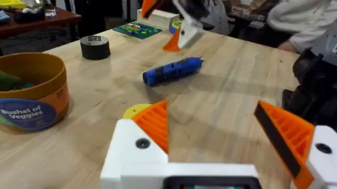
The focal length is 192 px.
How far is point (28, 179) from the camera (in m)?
0.280
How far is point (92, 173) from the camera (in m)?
0.298
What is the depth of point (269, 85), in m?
0.582
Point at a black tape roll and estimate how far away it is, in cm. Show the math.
Pixel: (95, 47)
Edges: (81, 49), (109, 46)
Size in pixels = √((109 − 81)² + (49 − 46)²) = 28 px
Physical size ≈ 8.4 cm
Distance from the camera = focal length × physical size ÷ size in pixels = 192 × 8.4 ÷ 28 = 57.6 cm
